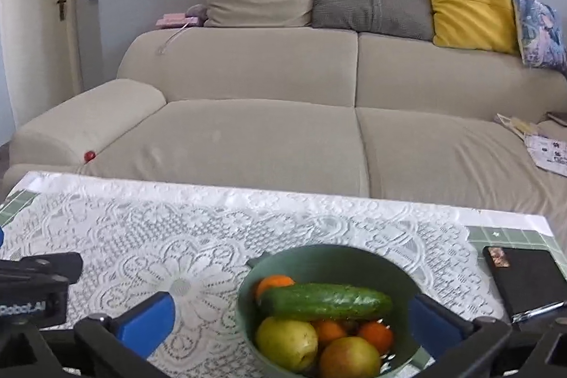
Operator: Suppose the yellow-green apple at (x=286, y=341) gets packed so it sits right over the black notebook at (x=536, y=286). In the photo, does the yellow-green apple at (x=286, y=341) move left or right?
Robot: right
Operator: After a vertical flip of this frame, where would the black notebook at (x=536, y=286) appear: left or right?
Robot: right
